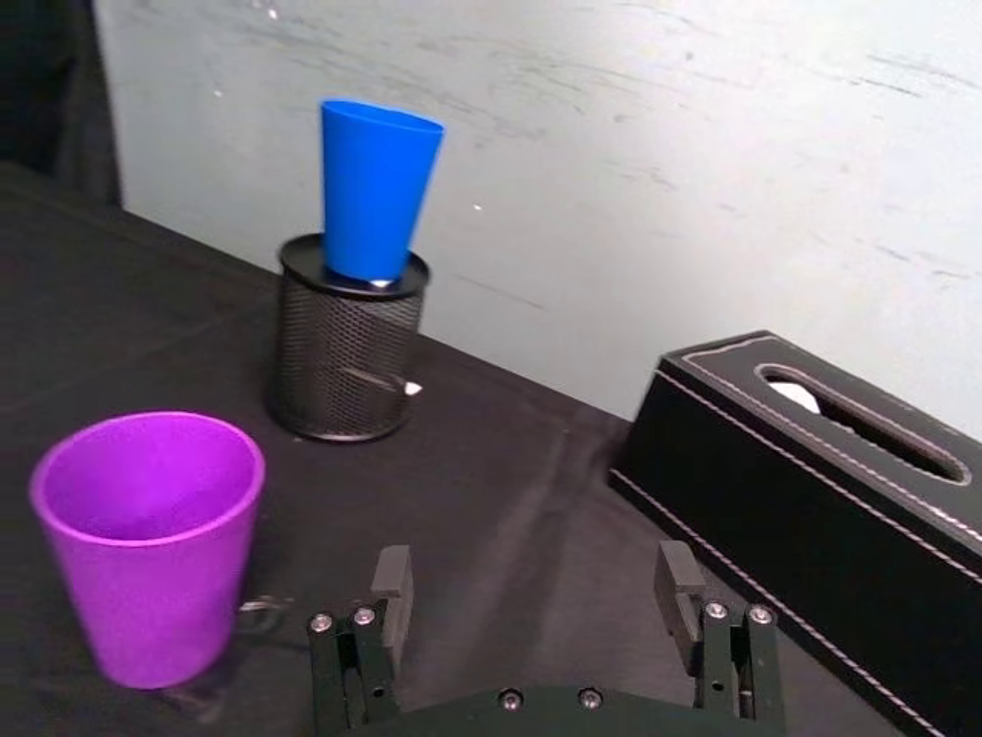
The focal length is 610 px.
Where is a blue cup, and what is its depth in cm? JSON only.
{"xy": [379, 149], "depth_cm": 28.3}
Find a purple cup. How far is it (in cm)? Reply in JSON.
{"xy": [144, 499], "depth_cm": 21.9}
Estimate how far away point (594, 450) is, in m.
0.408
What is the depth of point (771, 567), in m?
0.305
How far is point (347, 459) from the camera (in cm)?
34.0
